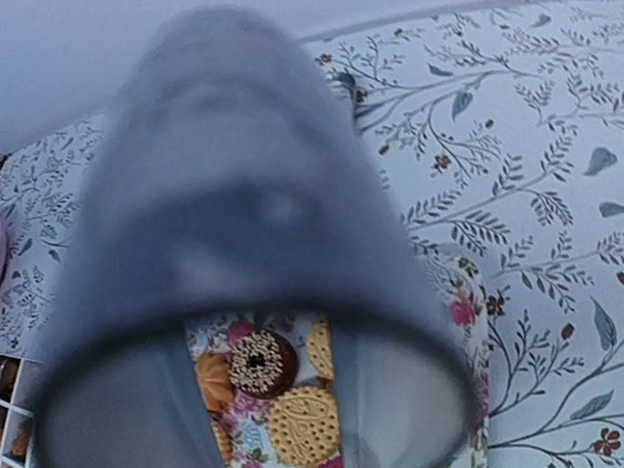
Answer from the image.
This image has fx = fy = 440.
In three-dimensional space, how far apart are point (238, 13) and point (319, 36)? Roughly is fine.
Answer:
4 inches
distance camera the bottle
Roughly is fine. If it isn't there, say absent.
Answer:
absent
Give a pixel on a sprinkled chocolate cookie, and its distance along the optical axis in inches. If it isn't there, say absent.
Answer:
(264, 364), 10 inches
